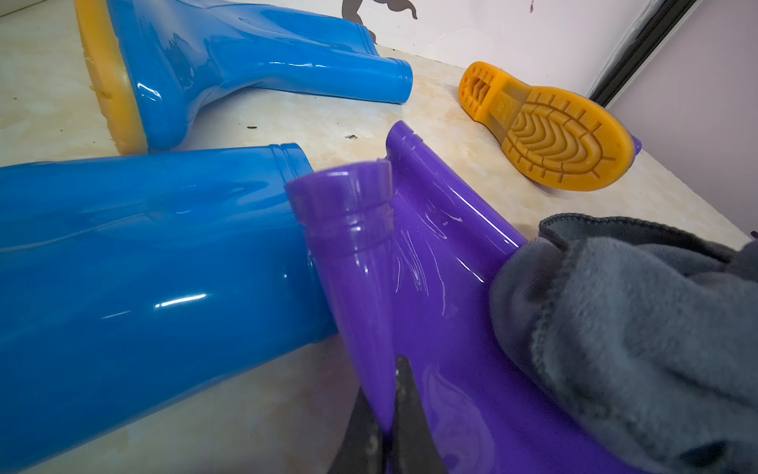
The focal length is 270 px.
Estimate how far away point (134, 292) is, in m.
0.092
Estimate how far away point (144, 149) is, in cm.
15.2
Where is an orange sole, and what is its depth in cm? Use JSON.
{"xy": [567, 143], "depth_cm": 26.6}
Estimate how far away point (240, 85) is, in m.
0.231
